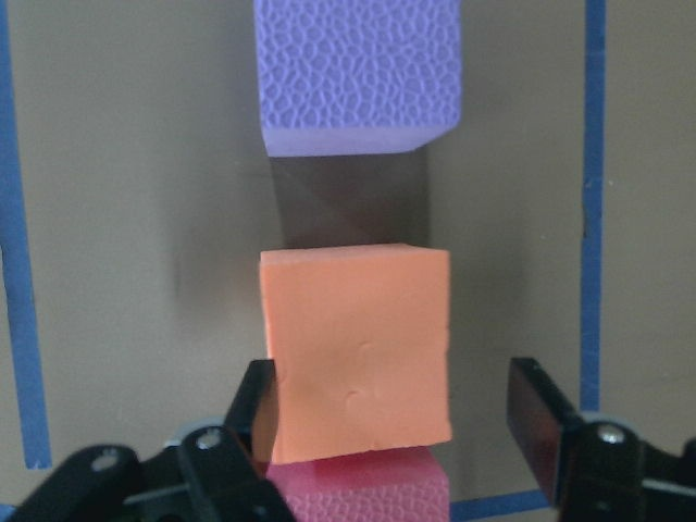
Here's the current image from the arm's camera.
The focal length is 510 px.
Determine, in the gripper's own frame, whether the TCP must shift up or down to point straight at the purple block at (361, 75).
up
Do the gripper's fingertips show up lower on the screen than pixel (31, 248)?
yes
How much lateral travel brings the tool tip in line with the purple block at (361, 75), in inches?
0.4 left
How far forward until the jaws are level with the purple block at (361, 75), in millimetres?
6
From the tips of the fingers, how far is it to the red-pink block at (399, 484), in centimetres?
3.6
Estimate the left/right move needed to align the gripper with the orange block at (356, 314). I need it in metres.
0.012 left
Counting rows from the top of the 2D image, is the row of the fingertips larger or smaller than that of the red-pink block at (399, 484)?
smaller
